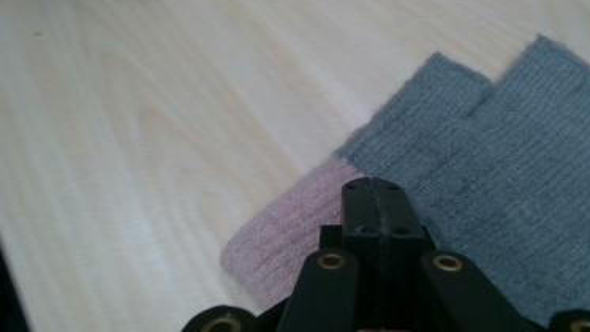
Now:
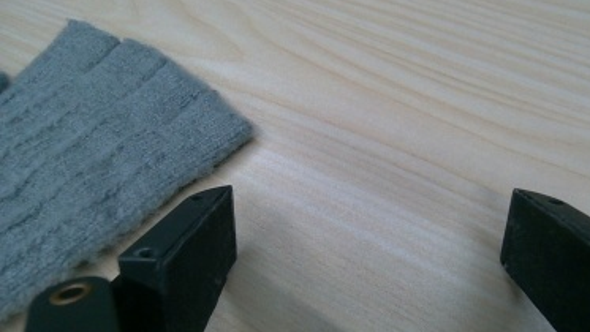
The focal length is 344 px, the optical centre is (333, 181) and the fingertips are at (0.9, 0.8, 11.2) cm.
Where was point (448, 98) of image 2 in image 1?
out of view
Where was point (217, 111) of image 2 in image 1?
out of view
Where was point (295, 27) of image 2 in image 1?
out of view
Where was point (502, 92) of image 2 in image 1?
out of view
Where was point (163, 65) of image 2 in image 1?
out of view
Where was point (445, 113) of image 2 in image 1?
out of view
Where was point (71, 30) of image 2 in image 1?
[545, 48]
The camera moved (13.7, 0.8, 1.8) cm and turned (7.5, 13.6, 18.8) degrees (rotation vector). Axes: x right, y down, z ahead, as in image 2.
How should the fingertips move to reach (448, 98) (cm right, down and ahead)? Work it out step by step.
Match in image 1: out of view, so can't triangulate
Estimated depth ≈ 13.2 cm
Right of the camera = (x - centre x) · depth / focal length = (448 - 333) · 13.2 / 344 = 4.4 cm
Down from the camera = (y - centre y) · depth / focal length = (98 - 181) · 13.2 / 344 = -3.2 cm
Offset = (right, down, depth) - fingertips = (4.4, -3.2, 13.2) - (0.9, 0.8, 11.2) = (3.5, -4.0, 2.0) cm
Is that point where the fingertips would close? no
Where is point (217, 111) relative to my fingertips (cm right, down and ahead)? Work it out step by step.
Match in image 1: out of view, so can't triangulate
Estimated depth ≈ 12.1 cm
Right of the camera = (x - centre x) · depth / focal length = (217 - 333) · 12.1 / 344 = -4.1 cm
Down from the camera = (y - centre y) · depth / focal length = (111 - 181) · 12.1 / 344 = -2.5 cm
Offset = (right, down, depth) - fingertips = (-4.1, -2.5, 12.1) - (0.9, 0.8, 11.2) = (-5.0, -3.3, 0.9) cm
Is that point where the fingertips would close? no
